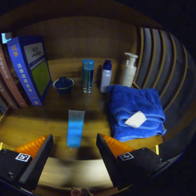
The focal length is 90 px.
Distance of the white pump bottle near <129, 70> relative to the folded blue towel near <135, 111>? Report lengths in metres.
0.189 metres
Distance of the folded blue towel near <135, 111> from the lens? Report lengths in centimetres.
20.7 centimetres
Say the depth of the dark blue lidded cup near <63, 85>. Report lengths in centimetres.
28.1 centimetres
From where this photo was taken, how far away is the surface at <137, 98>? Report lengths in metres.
0.240 metres
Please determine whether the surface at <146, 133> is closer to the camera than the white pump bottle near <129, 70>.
yes
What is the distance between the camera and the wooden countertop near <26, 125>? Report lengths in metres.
0.191 metres
